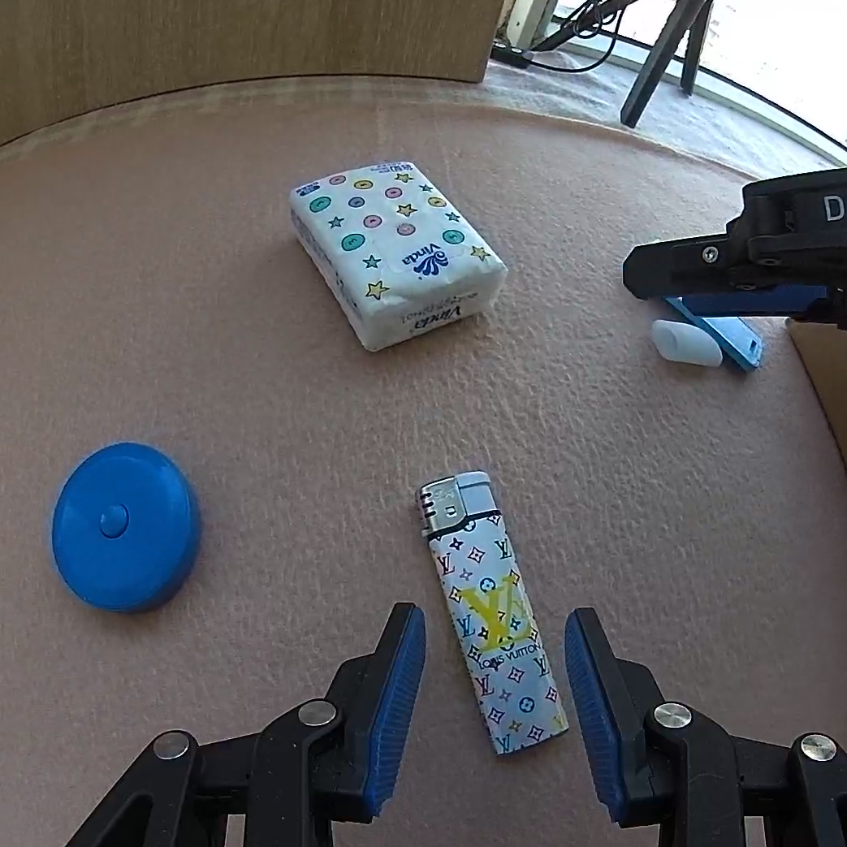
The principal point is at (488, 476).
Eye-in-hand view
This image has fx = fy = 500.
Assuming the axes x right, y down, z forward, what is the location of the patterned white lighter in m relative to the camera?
[-0.001, 0.035, 0.134]
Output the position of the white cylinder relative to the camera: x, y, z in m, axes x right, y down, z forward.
[0.080, -0.061, 0.193]
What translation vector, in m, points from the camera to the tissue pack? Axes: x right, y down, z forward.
[-0.032, -0.076, 0.148]
